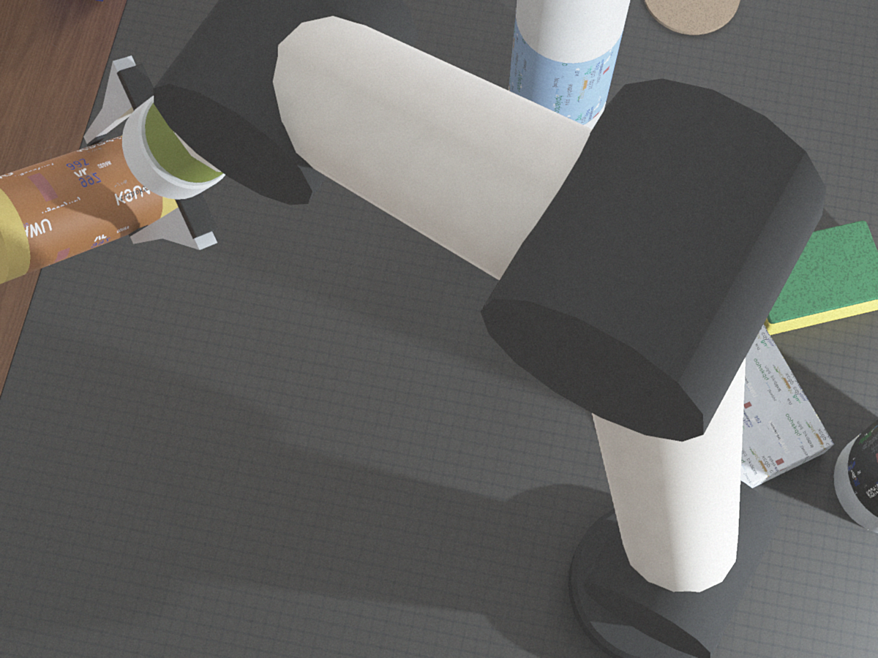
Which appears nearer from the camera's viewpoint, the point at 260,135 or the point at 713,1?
the point at 260,135

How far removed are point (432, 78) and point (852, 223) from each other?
0.645 meters

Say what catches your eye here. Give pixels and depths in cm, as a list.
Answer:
- sponge (829, 279): 111.5 cm

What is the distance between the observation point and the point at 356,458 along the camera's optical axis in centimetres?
110.5

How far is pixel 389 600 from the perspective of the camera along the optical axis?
42.02 inches

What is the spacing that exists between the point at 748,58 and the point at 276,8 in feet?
2.244

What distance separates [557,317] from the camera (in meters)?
0.481

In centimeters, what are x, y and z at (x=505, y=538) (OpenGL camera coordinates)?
(5.4, -17.2, -108.3)

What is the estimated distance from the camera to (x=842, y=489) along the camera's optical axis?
107.7 centimetres

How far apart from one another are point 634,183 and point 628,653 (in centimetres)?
61.5

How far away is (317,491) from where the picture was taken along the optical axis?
1096 millimetres

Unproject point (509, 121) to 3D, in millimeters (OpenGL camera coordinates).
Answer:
(30, 87, -555)

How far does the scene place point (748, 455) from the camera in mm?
1072

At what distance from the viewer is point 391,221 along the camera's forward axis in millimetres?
1175

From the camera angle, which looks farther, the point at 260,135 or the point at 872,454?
the point at 872,454

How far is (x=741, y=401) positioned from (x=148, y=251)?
68.4cm

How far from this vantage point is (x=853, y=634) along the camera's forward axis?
41.63 inches

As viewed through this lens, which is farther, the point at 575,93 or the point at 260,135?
the point at 575,93
